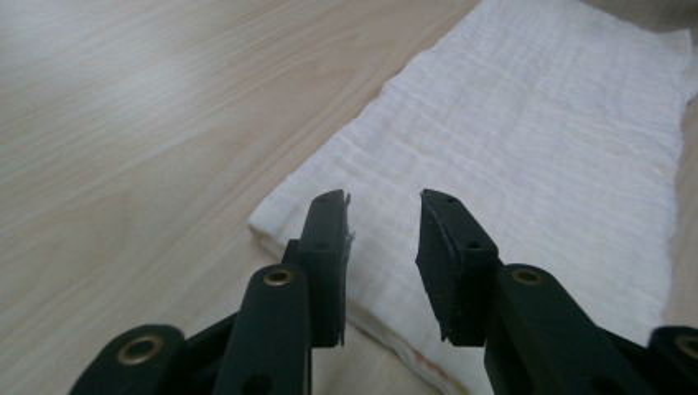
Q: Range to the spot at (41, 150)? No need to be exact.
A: 163 millimeters
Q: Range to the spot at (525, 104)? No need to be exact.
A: 209 millimeters
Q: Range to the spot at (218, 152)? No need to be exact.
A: 171 millimeters
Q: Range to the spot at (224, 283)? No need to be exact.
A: 137 millimeters
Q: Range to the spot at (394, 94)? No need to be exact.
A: 192 millimeters
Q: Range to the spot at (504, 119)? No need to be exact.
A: 200 millimeters
